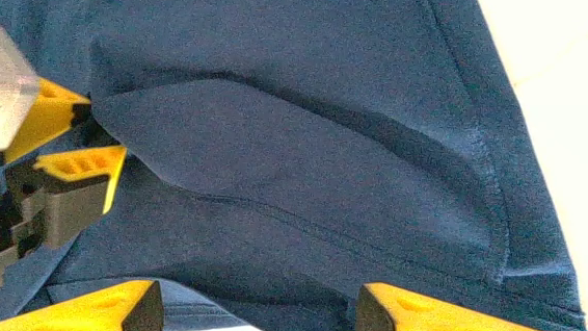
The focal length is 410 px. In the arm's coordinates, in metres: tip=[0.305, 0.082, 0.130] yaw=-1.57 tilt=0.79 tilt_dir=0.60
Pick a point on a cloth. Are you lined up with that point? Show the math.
Cloth: at (291, 66)
Spot straight below the gripper: (380, 259)
Error right in the image ≈ -0.044 m
Error up in the image ≈ 0.104 m
Image right, in the arm's axes = (cos(yaw), sin(yaw)) = (cos(-1.57), sin(-1.57)) = (0.001, -1.000)
Image up, in the arm's axes = (-sin(yaw), cos(yaw)) = (1.000, 0.001)
Move = error right × image right + error up × image up = -0.044 × (0.001, -1.000) + 0.104 × (1.000, 0.001) = (0.104, 0.044) m
Goal = tip + move = (0.305, 0.082) + (0.104, 0.044) = (0.409, 0.126) m
Distance to move = √(0.104² + 0.044²) = 0.113 m
Lined up (within 0.02 m)? 0.113 ≥ 0.02, so no
